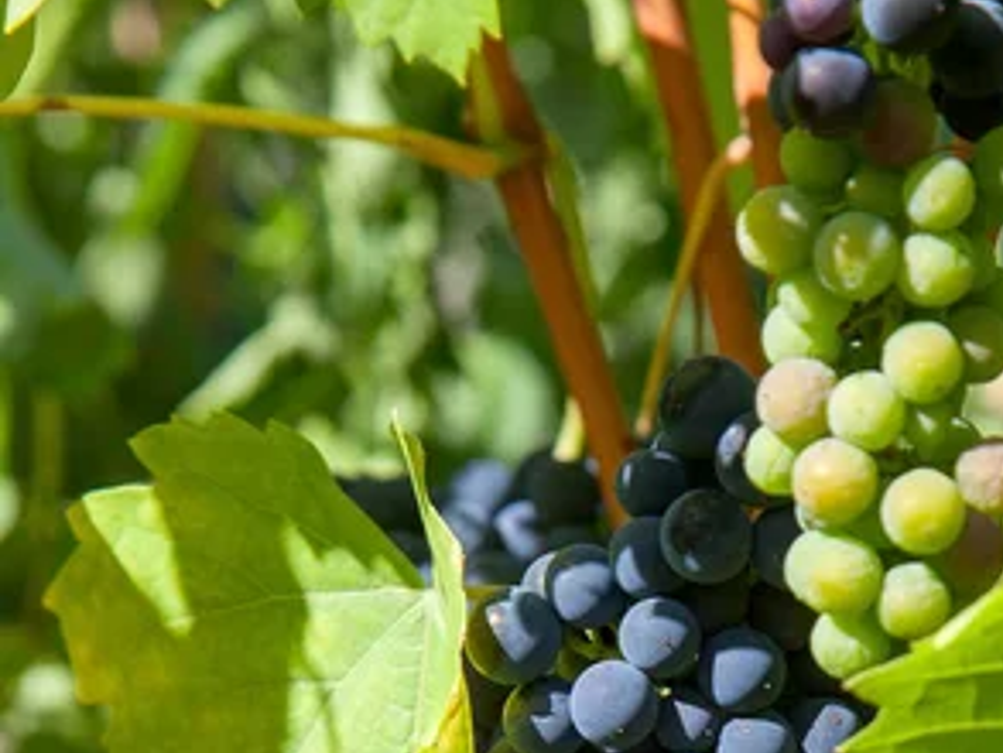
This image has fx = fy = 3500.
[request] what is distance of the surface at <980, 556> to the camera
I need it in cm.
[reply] It's 50.7cm away.
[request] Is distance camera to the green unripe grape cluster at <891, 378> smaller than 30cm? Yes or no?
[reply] no
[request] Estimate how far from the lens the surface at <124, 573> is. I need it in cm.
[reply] 58.5cm or so.
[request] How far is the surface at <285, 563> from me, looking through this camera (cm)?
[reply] Looks like 58.4cm.
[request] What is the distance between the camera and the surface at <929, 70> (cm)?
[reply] Roughly 51.4cm.
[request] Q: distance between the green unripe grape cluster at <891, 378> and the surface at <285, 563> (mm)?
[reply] About 126mm apart.
